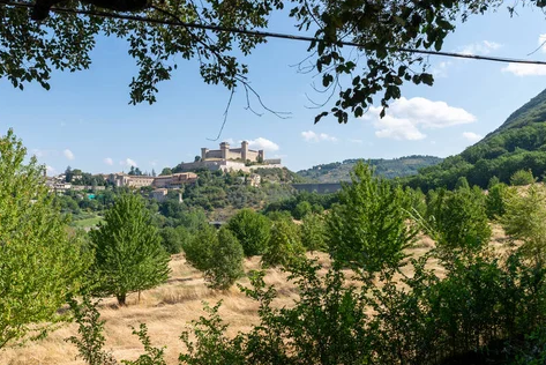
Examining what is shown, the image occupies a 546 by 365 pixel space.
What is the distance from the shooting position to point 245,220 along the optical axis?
35.3 metres

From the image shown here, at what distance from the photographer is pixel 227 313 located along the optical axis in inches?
617

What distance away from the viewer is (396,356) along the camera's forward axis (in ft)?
14.0

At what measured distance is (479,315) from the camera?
456cm

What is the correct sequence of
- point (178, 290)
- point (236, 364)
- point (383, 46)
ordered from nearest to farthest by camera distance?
point (383, 46)
point (236, 364)
point (178, 290)

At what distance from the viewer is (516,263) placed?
505 centimetres

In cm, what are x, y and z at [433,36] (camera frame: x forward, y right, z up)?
(225, 93, 85)

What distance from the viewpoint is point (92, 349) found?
12.0ft

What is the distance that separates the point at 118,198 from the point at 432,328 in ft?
59.1

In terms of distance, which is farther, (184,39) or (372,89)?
(184,39)

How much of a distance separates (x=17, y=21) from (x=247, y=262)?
31018 mm

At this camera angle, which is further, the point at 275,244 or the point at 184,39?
the point at 275,244

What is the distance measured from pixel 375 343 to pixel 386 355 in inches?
8.4

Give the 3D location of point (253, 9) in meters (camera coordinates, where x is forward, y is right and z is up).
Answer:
(4.96, -0.27, 2.29)

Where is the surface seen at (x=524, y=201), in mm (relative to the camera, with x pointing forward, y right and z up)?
(16140, 10351, -802)

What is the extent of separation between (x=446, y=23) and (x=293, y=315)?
3.06 meters

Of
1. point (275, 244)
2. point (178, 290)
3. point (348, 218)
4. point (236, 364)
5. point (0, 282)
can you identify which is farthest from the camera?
point (275, 244)

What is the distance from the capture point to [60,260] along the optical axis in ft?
31.0

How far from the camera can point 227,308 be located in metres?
16.8

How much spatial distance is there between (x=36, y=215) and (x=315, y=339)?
350 inches

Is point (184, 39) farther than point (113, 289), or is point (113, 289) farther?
point (113, 289)

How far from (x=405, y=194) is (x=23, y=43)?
1927 cm

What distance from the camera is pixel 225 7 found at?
496 centimetres
